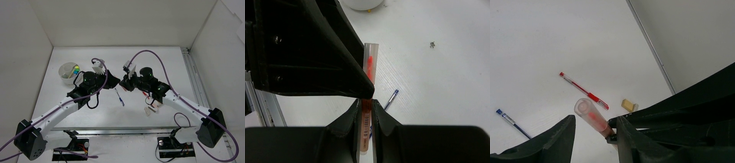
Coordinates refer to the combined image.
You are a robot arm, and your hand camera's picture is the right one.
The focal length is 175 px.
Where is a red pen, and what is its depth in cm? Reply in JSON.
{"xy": [582, 89], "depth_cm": 42.2}
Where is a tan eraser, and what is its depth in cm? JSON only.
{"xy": [629, 105], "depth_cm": 49.1}
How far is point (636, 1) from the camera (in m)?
0.765
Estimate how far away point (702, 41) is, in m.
0.643
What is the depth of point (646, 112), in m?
0.150
